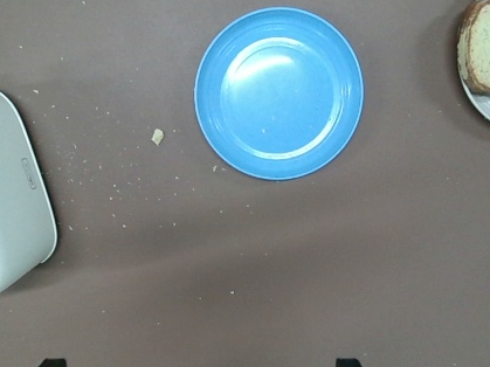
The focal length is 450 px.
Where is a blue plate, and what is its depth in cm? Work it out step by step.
Location: (278, 85)
Edge pixels: (279, 8), (279, 179)
Span in the image = 179 - 8 = 171 px
Actual span ≈ 19.9 cm
Depth = focal length × actual span / span in the image = 450 × 19.9 / 171 = 52.4 cm
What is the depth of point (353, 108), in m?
0.542
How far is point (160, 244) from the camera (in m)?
0.594
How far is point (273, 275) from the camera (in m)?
0.602
